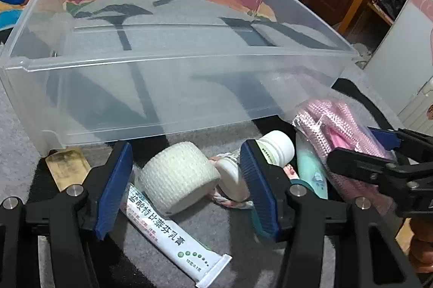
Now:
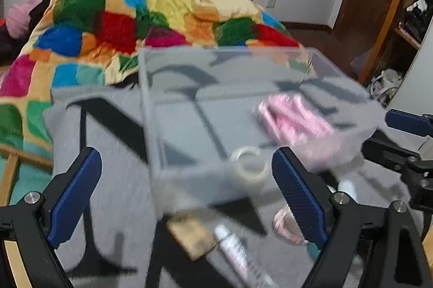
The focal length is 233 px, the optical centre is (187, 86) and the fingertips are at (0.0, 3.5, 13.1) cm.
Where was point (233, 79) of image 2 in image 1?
[172, 12]
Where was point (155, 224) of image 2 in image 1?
[36, 163]
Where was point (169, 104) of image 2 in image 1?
[90, 29]
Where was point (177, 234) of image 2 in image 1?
[57, 175]
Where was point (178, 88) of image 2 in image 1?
[106, 16]
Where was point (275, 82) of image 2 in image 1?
[223, 18]
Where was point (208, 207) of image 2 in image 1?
[107, 144]
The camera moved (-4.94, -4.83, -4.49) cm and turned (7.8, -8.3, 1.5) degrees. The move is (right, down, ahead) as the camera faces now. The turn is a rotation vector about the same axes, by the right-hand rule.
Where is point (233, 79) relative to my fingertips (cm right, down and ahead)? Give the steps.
Same point in image 1: (172, 12)
Lens distortion: too large to triangulate
Estimated depth ≈ 30.6 cm
Right of the camera ≈ 6.2 cm
Down from the camera ≈ -0.9 cm
From the fingertips = (right, down, depth) − fingertips = (6.2, -0.9, 30.6) − (0.0, 3.5, 13.1) = (6.2, -4.4, 17.5) cm
Would the fingertips close on that exact spot? no
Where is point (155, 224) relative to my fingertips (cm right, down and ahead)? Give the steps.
Same point in image 1: (36, 163)
Lens distortion: too large to triangulate
Estimated depth ≈ 16.9 cm
Right of the camera ≈ -2.7 cm
Down from the camera ≈ 11.6 cm
From the fingertips = (right, down, depth) − fingertips = (-2.7, 11.6, 16.9) − (0.0, 3.5, 13.1) = (-2.7, 8.1, 3.8) cm
Would the fingertips close on that exact spot? no
